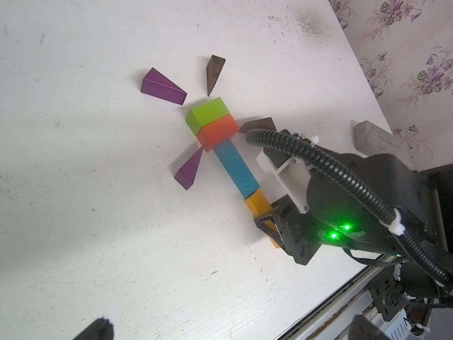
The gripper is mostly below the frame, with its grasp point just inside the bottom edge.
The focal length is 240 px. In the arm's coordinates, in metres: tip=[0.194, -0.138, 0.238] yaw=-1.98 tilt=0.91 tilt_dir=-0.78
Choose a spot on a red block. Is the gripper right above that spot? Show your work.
Red block: pixel (219, 131)
Where the gripper would land: (151, 302)
Gap right in the picture ≈ 0.071 m
Gap up in the picture ≈ 0.225 m
Picture right, in the arm's axes = (cos(yaw), sin(yaw)) = (cos(-1.98), sin(-1.98)) = (-0.398, -0.917)
Picture up, in the arm's axes = (-sin(yaw), cos(yaw)) = (0.917, -0.398)
Move = gap right * picture right + gap up * picture up = 0.071 * (-0.398, -0.917) + 0.225 * (0.917, -0.398) = (0.178, -0.155) m
Target = tip + move = (0.194, -0.138) + (0.178, -0.155) = (0.372, -0.293) m
Distance to move = sqrt(0.178^2 + (-0.155)^2) = 0.236 m
Lined up (within 0.02 m)? 0.236 >= 0.02, so no
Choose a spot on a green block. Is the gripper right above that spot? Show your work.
Green block: pixel (210, 112)
Where the gripper would land: (151, 302)
Gap right in the picture ≈ 0.055 m
Gap up in the picture ≈ 0.253 m
Picture right, in the arm's axes = (cos(yaw), sin(yaw)) = (cos(-1.98), sin(-1.98)) = (-0.398, -0.917)
Picture up, in the arm's axes = (-sin(yaw), cos(yaw)) = (0.917, -0.398)
Move = gap right * picture right + gap up * picture up = 0.055 * (-0.398, -0.917) + 0.253 * (0.917, -0.398) = (0.210, -0.151) m
Target = tip + move = (0.194, -0.138) + (0.210, -0.151) = (0.404, -0.289) m
Distance to move = sqrt(0.210^2 + (-0.151)^2) = 0.259 m
Lined up (within 0.02 m)? 0.259 >= 0.02, so no
